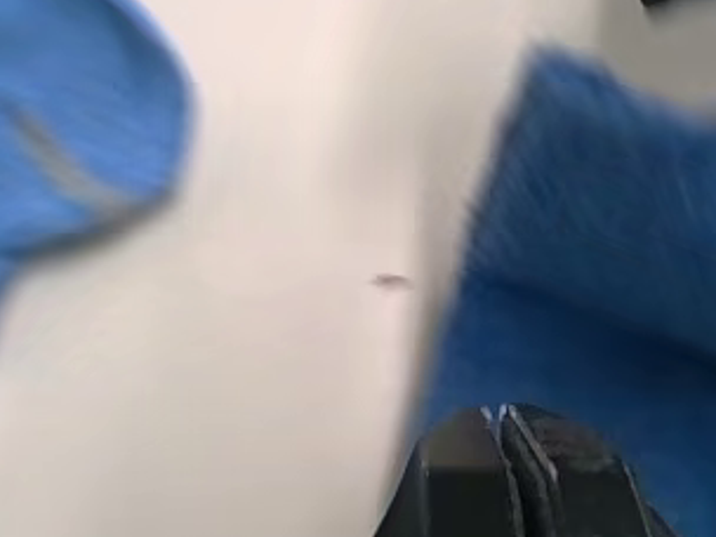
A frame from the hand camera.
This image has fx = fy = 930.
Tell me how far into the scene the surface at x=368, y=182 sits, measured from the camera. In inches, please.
8.6 inches

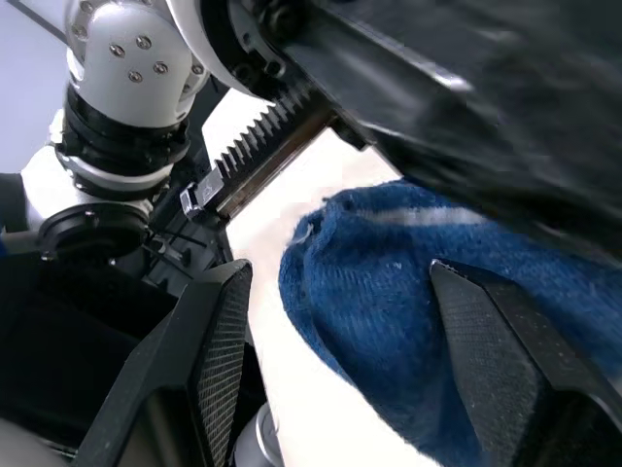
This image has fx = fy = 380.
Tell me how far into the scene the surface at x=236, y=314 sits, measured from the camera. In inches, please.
3.5 inches

